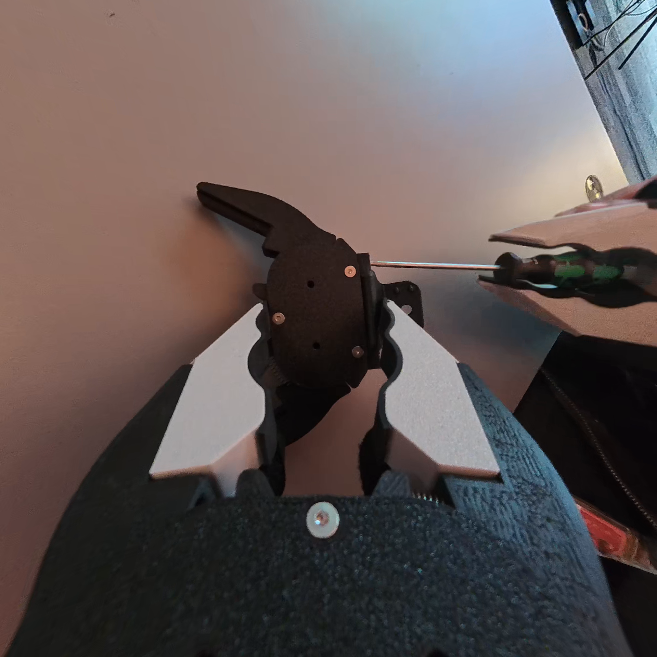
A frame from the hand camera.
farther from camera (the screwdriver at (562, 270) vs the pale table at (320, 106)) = pale table
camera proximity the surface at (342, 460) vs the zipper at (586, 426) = surface at (342, 460)
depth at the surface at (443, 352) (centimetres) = 9.7
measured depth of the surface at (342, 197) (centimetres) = 18.2
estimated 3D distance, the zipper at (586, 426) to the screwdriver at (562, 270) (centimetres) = 19.5
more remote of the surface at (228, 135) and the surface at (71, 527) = surface at (228, 135)
